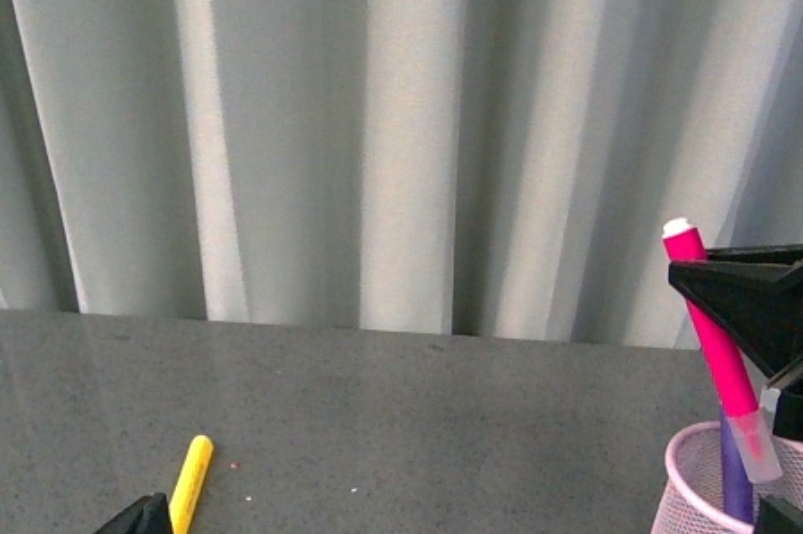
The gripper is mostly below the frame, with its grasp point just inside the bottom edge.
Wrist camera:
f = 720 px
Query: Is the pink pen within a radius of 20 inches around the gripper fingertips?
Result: Yes.
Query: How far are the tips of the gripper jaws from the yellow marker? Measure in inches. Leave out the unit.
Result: 14.6
